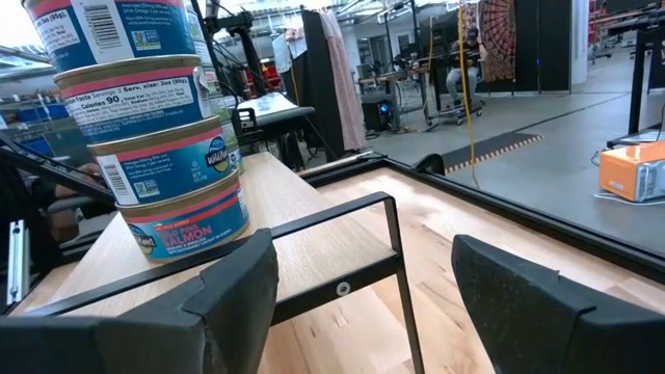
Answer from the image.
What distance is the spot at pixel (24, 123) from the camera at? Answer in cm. Approximately 494.2 cm
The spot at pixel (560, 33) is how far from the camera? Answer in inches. Approximately 196.6 in
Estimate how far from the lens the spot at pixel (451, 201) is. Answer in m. Approximately 0.564 m
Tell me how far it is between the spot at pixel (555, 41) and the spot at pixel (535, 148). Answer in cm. Approximately 295.0 cm
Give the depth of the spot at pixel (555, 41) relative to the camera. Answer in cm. Approximately 507.6 cm
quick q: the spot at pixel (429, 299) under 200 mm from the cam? No
